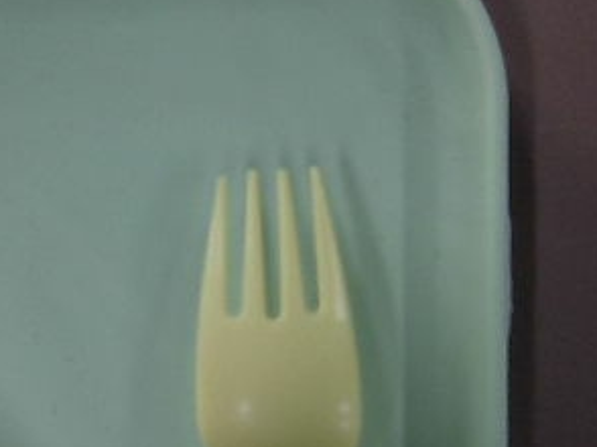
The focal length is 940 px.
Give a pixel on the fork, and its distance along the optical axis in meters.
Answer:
[279,401], 0.149 meters

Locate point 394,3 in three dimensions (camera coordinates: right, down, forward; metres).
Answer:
(0.016, -0.037, 0.166)

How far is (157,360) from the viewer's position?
0.162 m

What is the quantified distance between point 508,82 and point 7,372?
0.100 meters

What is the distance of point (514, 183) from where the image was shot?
0.542 feet

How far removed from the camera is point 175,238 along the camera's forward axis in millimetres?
163

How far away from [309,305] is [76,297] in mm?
41

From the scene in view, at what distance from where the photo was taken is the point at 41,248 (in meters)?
0.163

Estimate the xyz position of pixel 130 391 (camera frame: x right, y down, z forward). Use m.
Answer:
(-0.029, 0.029, 0.161)

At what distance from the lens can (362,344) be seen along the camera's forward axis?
0.531ft

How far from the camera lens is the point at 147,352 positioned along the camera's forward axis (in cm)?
16.2

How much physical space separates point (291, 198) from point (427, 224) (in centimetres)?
2.4

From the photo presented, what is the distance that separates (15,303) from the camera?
0.162m

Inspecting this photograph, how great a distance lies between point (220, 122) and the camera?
0.541 feet

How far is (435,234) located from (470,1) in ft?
0.126
